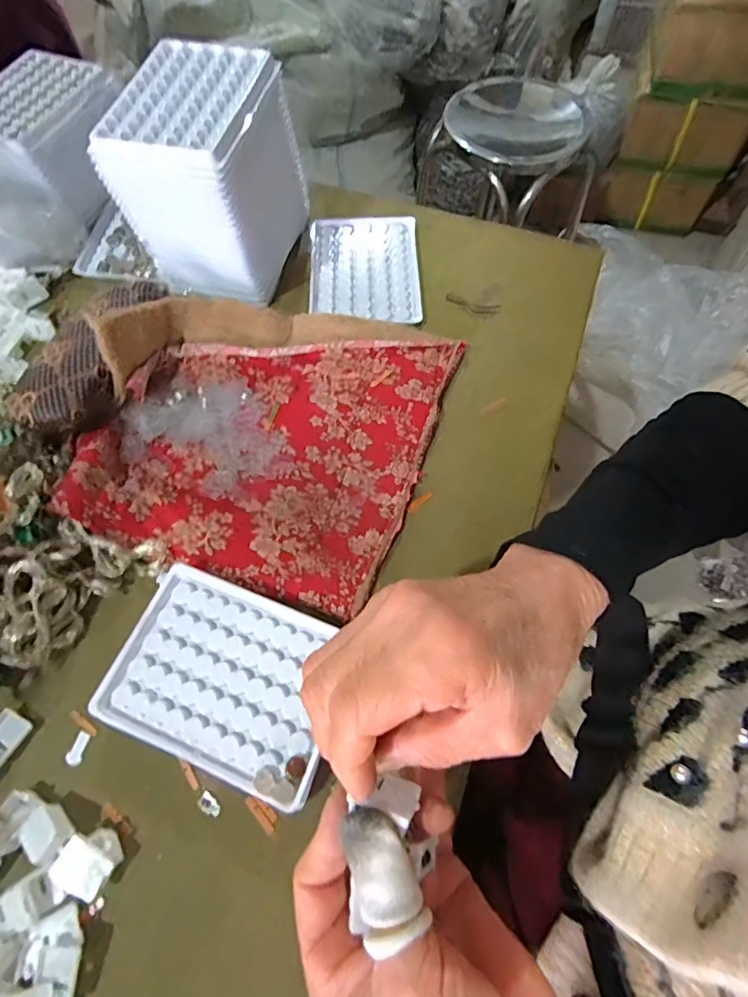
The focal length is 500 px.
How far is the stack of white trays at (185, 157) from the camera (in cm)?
39.9
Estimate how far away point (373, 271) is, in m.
0.440
